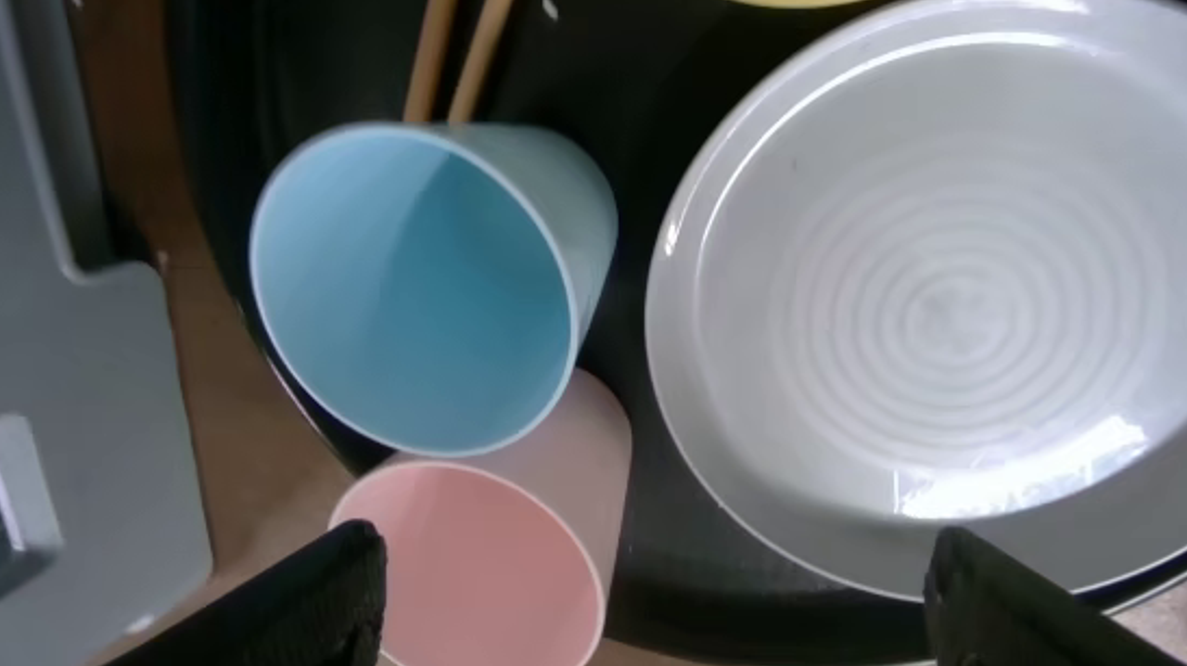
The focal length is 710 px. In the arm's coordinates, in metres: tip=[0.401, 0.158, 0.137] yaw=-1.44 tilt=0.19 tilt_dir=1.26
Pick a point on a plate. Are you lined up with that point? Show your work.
Plate: pixel (984, 285)
Where the gripper would land: (729, 267)
Gap right in the image ≈ 0.076 m
Gap up in the image ≈ 0.000 m
Image right, in the arm's axes = (cos(yaw), sin(yaw)) = (cos(-1.44), sin(-1.44)) = (0.130, -0.991)
Image up, in the arm's axes = (-sin(yaw), cos(yaw)) = (0.991, 0.130)
Move = gap right * image right + gap up * image up = 0.076 * (0.130, -0.991) + 0.000 * (0.991, 0.130) = (0.010, -0.075) m
New position = tip + move = (0.401, 0.158) + (0.010, -0.075) = (0.411, 0.083) m
Distance to move = sqrt(0.010^2 + (-0.075)^2) = 0.076 m
Lined up (within 0.02 m)? 0.076 >= 0.02, so no
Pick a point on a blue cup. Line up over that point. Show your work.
Blue cup: pixel (409, 285)
Where the gripper would land: (729, 267)
Gap right in the image ≈ -0.086 m
Gap up in the image ≈ 0.002 m
Image right, in the arm's axes = (cos(yaw), sin(yaw)) = (cos(-1.44), sin(-1.44)) = (0.130, -0.991)
Image up, in the arm's axes = (-sin(yaw), cos(yaw)) = (0.991, 0.130)
Move = gap right * image right + gap up * image up = -0.086 * (0.130, -0.991) + 0.002 * (0.991, 0.130) = (-0.009, 0.085) m
New position = tip + move = (0.401, 0.158) + (-0.009, 0.085) = (0.392, 0.243) m
Distance to move = sqrt((-0.009)^2 + 0.085^2) = 0.085 m
Lined up already (within 0.02 m)? 0.085 >= 0.02, so no
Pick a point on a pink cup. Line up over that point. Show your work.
Pink cup: pixel (474, 578)
Where the gripper would land: (729, 267)
Gap right in the image ≈ -0.067 m
Gap up in the image ≈ -0.083 m
Image right, in the arm's axes = (cos(yaw), sin(yaw)) = (cos(-1.44), sin(-1.44)) = (0.130, -0.991)
Image up, in the arm's axes = (-sin(yaw), cos(yaw)) = (0.991, 0.130)
Move = gap right * image right + gap up * image up = -0.067 * (0.130, -0.991) + (-0.083) * (0.991, 0.130) = (-0.091, 0.056) m
New position = tip + move = (0.401, 0.158) + (-0.091, 0.056) = (0.310, 0.214) m
Distance to move = sqrt((-0.091)^2 + 0.056^2) = 0.107 m
Lined up already (within 0.02 m)? 0.107 >= 0.02, so no
